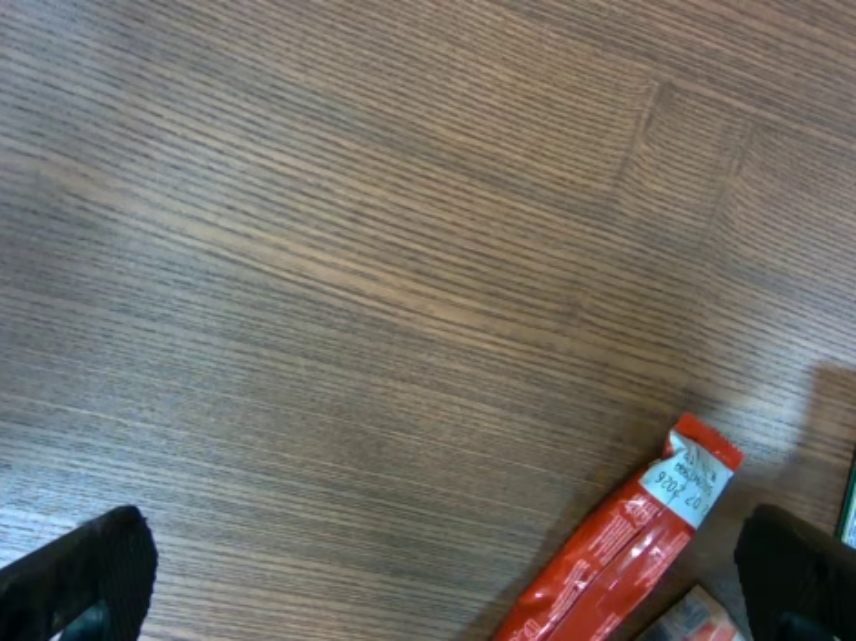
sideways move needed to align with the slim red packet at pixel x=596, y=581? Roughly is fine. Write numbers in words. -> Right by five centimetres
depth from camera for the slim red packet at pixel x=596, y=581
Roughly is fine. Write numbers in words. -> Twenty centimetres
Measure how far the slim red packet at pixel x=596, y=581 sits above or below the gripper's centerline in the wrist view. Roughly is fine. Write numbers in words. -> Down by nine centimetres
